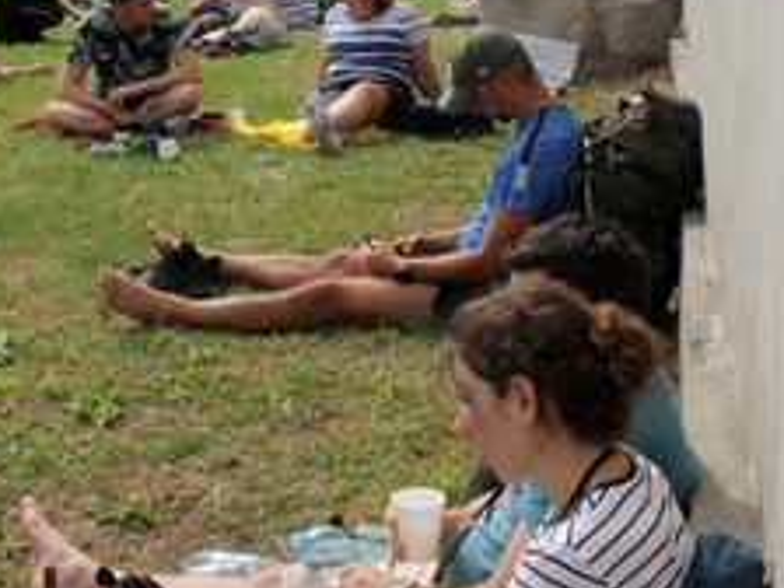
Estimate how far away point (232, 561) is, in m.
4.922
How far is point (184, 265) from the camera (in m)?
7.824
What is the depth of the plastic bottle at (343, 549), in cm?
487.1
